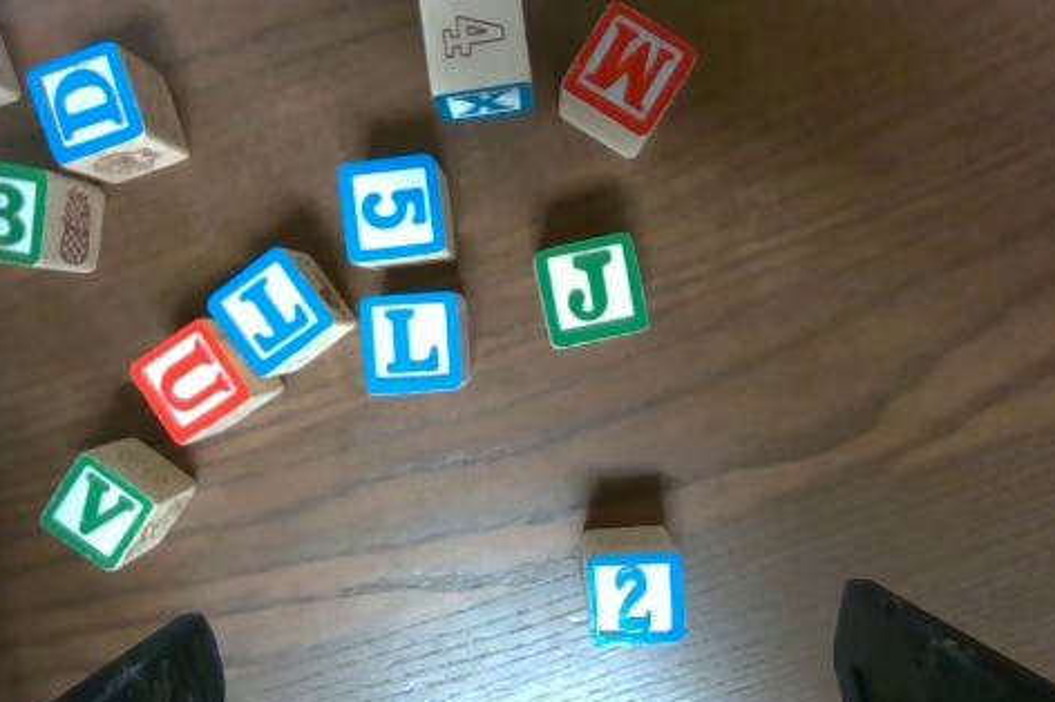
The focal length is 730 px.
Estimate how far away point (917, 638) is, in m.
0.08
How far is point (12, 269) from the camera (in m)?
0.26
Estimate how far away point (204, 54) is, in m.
0.25
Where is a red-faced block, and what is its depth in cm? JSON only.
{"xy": [197, 383], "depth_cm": 22.6}
